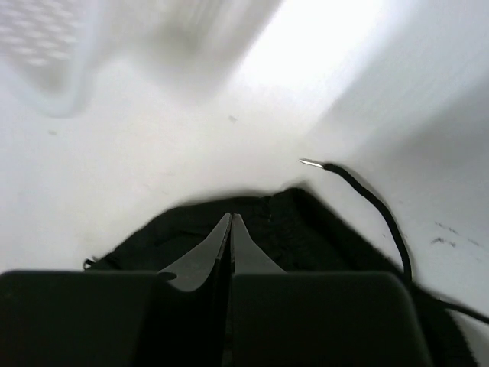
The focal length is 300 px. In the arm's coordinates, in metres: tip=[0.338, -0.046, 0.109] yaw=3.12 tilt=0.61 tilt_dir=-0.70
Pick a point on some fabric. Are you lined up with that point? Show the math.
Fabric: at (302, 236)
Where the gripper would land, going straight down: (295, 156)
Error right in the image ≈ 0.015 m
Error up in the image ≈ -0.065 m
Image right, in the arm's axes = (cos(yaw), sin(yaw)) = (cos(3.12), sin(3.12)) = (-1.000, 0.022)
Image up, in the arm's axes = (-sin(yaw), cos(yaw)) = (-0.022, -1.000)
Move = error right * image right + error up * image up = 0.015 * (-1.000, 0.022) + (-0.065) * (-0.022, -1.000) = (-0.014, 0.065) m
Goal = tip + move = (0.338, -0.046) + (-0.014, 0.065) = (0.324, 0.019) m
Distance to move = sqrt((-0.014)^2 + 0.065^2) = 0.066 m
Lined up (within 0.02 m)? 0.066 >= 0.02, so no
